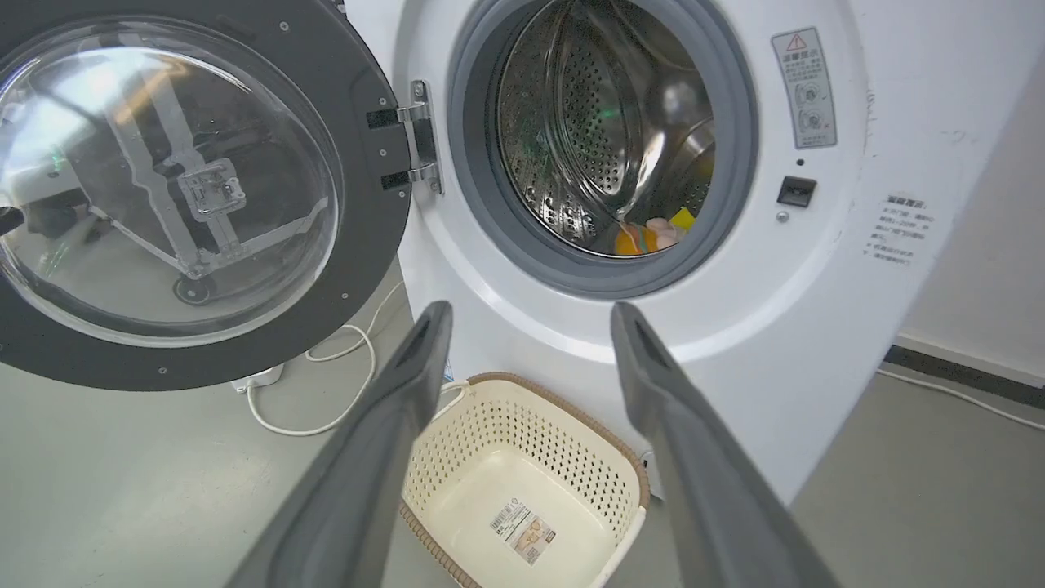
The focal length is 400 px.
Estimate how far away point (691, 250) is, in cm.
38.0
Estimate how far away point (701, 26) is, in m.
0.290
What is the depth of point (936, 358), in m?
0.726
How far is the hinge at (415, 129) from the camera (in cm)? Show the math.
True size ≈ 11.6 cm
Edge pixels: (410, 86), (423, 181)
Size in pixels = √((423 - 410)² + (181 - 86)²) = 96 px
Distance from the camera = focal length × true size / size in pixels = 400 × 11.6 / 96 = 48.3 cm
